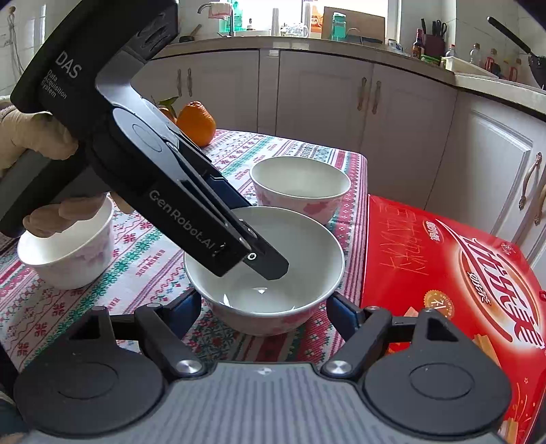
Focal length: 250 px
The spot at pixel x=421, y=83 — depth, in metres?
0.723 metres
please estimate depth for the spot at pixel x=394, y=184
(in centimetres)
102.4 centimetres
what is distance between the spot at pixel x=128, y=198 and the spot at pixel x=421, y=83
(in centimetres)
109.1 centimetres
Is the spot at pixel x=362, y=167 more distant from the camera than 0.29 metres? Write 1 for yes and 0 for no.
1
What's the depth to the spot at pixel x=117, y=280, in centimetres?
20.7 centimetres
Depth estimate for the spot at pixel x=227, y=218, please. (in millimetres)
118 millimetres
